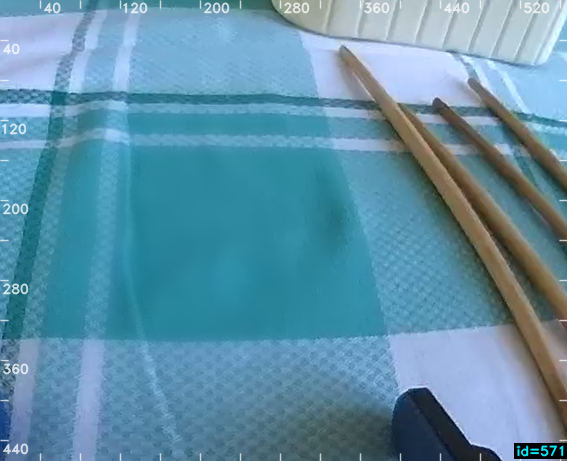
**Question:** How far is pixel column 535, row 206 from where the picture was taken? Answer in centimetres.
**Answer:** Pixel column 535, row 206 sits about 17.3 centimetres away.

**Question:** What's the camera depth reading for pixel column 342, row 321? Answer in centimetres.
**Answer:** It's about 13.4 centimetres away.

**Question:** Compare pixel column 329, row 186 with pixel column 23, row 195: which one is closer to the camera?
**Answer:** pixel column 23, row 195

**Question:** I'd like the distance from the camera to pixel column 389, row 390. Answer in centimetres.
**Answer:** Roughly 12.3 centimetres.

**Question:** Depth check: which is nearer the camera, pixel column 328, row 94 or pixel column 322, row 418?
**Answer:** It's pixel column 322, row 418.

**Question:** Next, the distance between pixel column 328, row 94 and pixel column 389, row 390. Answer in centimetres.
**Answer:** Around 11.7 centimetres, point to point.

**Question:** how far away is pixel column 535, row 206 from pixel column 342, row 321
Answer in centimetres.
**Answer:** Estimated: 9.2 centimetres.

